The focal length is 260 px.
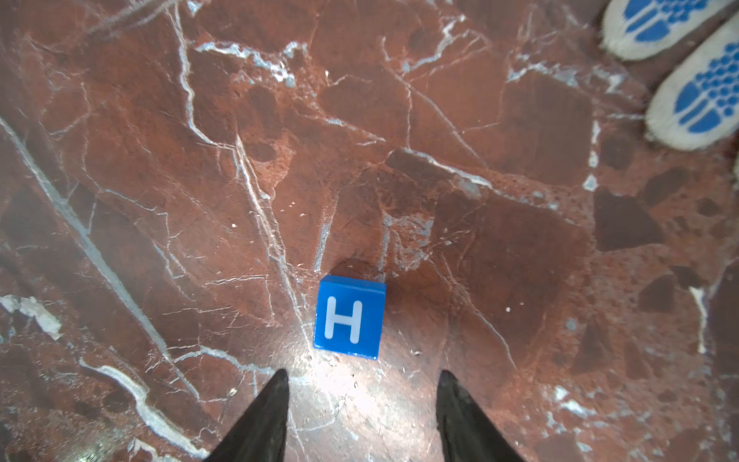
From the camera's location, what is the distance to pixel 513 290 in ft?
0.392

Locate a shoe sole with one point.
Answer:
(698,99)

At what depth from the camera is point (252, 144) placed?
13.2 cm

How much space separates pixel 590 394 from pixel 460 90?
141 millimetres

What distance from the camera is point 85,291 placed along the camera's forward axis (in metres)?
0.150

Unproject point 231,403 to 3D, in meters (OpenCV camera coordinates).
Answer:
(-0.070, 0.087, 0.141)

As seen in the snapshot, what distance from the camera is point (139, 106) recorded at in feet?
0.457

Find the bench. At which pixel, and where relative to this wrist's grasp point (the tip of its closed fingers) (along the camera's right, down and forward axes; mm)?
(160, 200), offset (-107, -67, 46)

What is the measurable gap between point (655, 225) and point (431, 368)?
0.369ft

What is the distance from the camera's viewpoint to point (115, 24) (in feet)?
0.455

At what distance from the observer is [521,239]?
11.8 cm

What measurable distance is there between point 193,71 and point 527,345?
0.207 m

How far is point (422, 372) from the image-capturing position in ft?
0.416

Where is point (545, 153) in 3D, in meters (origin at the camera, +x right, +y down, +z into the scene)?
(0.082, -0.033, 0.115)

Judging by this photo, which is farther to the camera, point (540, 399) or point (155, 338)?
point (155, 338)

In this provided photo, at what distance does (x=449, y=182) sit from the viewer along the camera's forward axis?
121mm

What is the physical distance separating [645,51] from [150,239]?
0.799 ft
